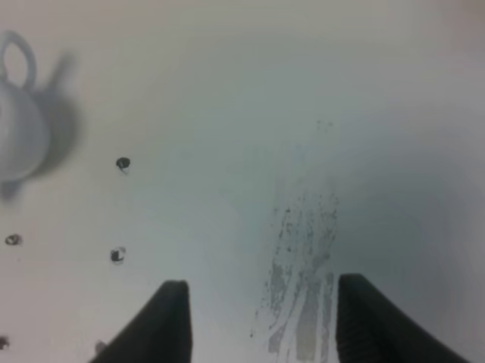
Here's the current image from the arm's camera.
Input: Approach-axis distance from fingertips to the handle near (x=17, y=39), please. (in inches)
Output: about 11.7 inches
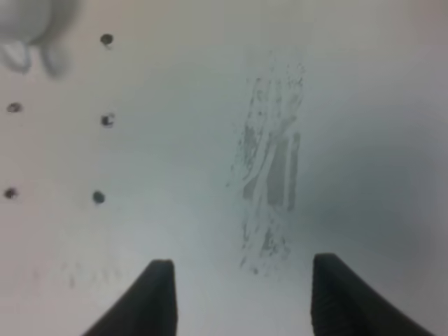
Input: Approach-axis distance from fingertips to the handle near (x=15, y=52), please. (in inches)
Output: about 11.0 inches
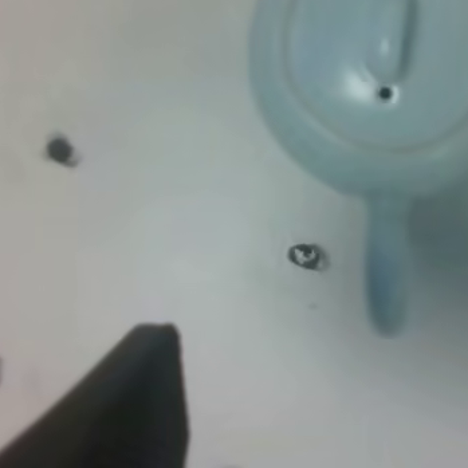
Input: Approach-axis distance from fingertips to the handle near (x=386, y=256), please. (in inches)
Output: about 4.7 inches
